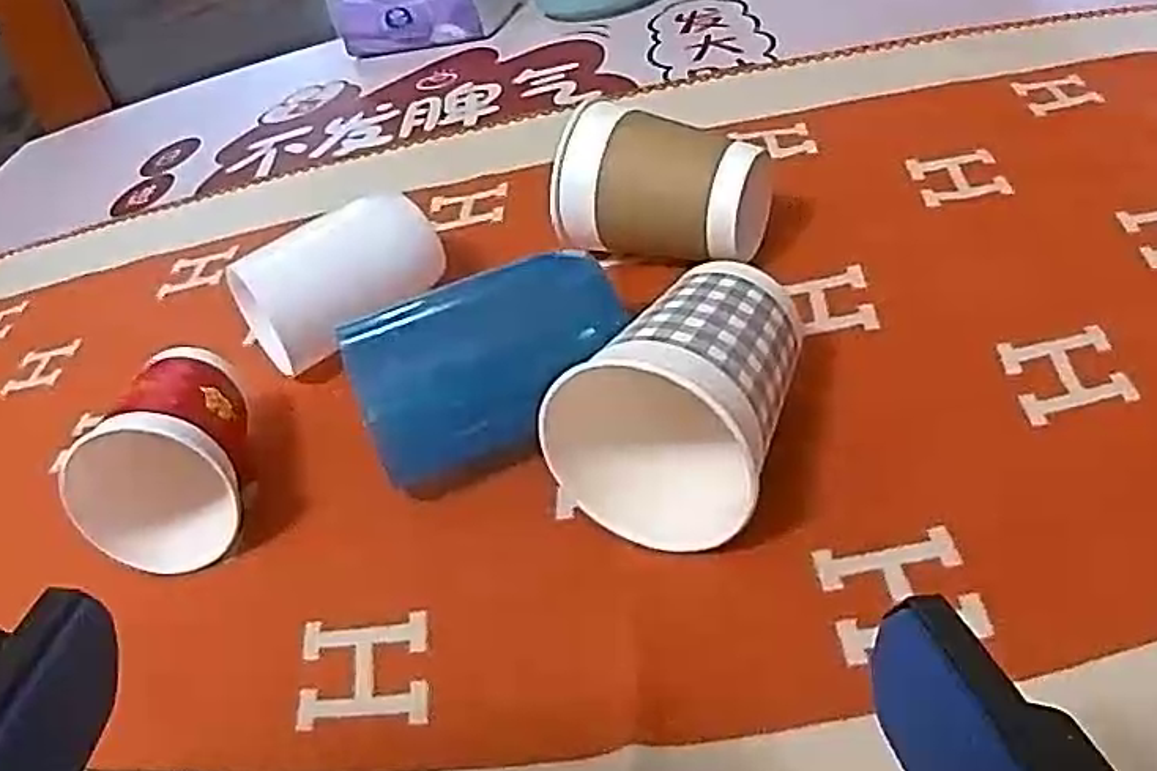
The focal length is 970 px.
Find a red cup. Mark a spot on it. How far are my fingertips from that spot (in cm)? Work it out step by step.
Where the fingertips would meet: pixel (503, 612), depth: about 12.9 cm
Red cup: pixel (158, 475), depth: about 36.1 cm
Ahead = object depth - fingertip depth = 36.1 - 12.9 = 23.2 cm
Right of the fingertips: about -13.3 cm
Down from the fingertips: about 1.4 cm
Straight-line distance = sqrt(ahead^2 + right^2 + down^2) = sqrt(23.2^2 + (-13.3)^2 + 1.4^2) = 26.8 cm
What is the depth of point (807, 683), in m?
0.26
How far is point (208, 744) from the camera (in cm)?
29.9
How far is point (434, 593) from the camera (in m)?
0.33
